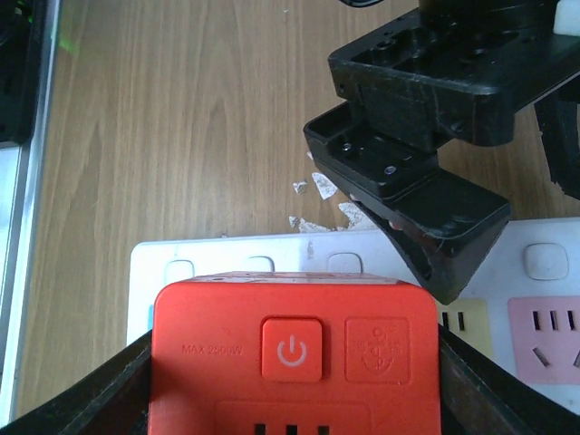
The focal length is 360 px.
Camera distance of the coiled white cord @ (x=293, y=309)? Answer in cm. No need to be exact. This image doesn't seem to have a coiled white cord in it.
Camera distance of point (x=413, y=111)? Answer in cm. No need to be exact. 9 cm
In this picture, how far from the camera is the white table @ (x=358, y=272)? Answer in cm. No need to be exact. I can't answer that: there isn't a white table in the photo.
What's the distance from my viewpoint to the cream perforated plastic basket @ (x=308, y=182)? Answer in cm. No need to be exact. I'd need a view that shows the cream perforated plastic basket, and this one doesn't.
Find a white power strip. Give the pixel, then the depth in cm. (x=555, y=292), 15 cm
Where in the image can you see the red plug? (x=294, y=327)
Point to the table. (x=182, y=119)
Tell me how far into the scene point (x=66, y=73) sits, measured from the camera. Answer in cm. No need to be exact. 26 cm
